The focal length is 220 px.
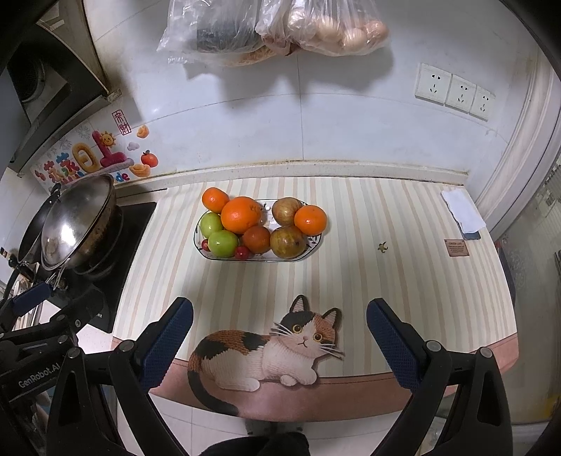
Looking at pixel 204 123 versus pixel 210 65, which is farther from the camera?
pixel 204 123

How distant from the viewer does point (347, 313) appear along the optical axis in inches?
14.27

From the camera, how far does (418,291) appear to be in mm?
362

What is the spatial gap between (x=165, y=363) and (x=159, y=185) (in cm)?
66.4

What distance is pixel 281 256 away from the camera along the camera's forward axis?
39.2cm

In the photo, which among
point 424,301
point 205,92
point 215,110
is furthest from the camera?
point 215,110

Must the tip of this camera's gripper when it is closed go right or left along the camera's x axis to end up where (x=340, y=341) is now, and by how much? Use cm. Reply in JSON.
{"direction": "right", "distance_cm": 10.6}

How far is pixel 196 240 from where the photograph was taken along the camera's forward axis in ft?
1.484

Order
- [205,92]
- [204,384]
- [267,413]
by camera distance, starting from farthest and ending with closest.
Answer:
[205,92] > [204,384] > [267,413]

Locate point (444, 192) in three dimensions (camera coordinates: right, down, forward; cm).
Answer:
(47.8, -13.4, 48.0)

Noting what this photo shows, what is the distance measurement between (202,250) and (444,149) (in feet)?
2.249

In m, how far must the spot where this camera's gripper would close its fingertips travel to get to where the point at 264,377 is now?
0.271

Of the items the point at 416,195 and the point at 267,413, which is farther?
the point at 416,195

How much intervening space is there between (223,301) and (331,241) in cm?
25.2

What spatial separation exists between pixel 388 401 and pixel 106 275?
0.710 meters

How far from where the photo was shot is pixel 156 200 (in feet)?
1.941

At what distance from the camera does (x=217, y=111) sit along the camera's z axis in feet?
1.388

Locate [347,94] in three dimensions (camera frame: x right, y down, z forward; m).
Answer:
(0.148, -0.309, 0.373)

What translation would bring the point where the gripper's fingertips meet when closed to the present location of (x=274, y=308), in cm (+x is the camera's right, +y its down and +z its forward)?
(-0.9, 9.0, 25.3)

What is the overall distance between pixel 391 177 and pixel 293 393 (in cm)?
58.0

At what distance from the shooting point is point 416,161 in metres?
0.495

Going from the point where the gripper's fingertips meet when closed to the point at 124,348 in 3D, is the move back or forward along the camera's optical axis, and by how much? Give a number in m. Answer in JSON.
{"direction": "back", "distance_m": 0.066}

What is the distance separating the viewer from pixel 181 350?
0.345m

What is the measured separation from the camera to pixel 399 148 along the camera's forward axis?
471mm

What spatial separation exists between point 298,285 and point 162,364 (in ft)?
1.125

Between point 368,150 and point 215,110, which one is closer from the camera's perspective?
point 215,110

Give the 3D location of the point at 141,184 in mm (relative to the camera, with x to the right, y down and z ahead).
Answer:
(-455, -181, 599)
